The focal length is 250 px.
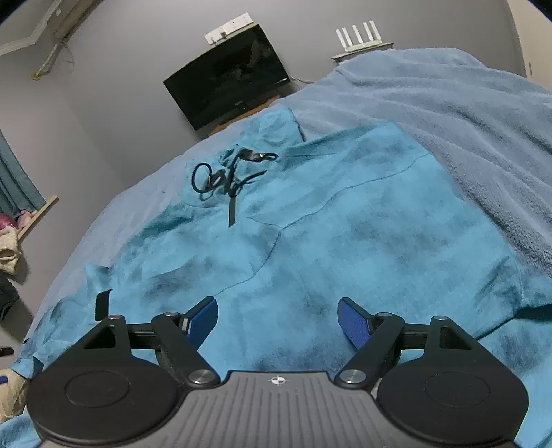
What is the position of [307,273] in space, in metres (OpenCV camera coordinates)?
(0.018, 0.030, 0.219)

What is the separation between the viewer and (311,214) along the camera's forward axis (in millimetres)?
281

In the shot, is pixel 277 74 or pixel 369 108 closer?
pixel 369 108

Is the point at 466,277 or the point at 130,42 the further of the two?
the point at 130,42

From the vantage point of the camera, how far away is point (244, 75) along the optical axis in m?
1.356

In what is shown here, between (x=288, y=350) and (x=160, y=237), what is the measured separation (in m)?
0.344

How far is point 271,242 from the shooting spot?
280 mm

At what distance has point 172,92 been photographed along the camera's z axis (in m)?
1.387

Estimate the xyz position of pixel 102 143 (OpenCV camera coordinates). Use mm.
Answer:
(-1570, -801, 1684)

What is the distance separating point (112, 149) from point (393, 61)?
2.155 meters

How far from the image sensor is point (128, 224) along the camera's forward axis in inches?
23.47

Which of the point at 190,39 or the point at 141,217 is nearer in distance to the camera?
the point at 141,217

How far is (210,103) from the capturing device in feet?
4.806

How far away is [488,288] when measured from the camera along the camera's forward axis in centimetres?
12.6

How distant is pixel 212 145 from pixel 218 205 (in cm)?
42.1

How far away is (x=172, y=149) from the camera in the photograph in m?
1.771

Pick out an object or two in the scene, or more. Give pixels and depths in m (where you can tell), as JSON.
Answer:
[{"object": "dark screen", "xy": [227, 79], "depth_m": 1.370}, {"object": "white router", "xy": [361, 37], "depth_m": 1.235}, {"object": "blue bed cover", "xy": [465, 103]}, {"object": "large turquoise hoodie", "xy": [310, 224], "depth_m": 0.267}]
